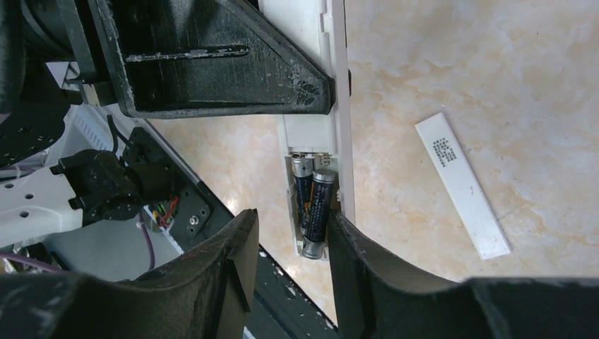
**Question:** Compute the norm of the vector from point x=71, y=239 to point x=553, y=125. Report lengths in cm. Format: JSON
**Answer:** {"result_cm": 83.0}

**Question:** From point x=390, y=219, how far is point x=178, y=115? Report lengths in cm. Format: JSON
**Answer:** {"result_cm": 27.4}

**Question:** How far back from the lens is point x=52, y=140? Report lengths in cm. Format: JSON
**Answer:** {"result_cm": 21.4}

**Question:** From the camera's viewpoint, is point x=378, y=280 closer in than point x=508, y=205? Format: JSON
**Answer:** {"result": true}

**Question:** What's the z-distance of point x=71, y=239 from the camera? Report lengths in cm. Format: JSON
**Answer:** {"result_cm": 64.8}

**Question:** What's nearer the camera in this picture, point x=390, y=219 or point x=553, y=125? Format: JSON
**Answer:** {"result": "point x=553, y=125"}

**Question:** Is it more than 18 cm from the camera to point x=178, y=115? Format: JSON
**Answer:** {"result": false}

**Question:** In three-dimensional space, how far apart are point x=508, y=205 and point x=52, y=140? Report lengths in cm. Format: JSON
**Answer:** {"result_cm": 38.5}

